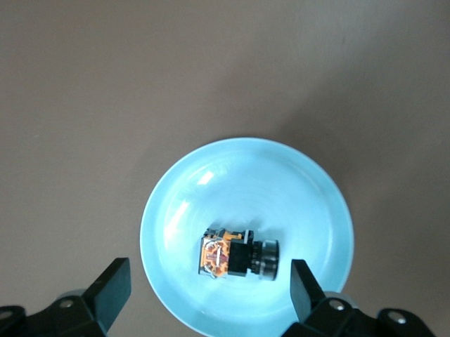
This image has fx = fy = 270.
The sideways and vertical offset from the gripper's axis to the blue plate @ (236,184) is 1.8 centimetres right and 4.4 centimetres up.
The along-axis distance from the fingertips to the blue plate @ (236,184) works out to 7.9 centimetres.
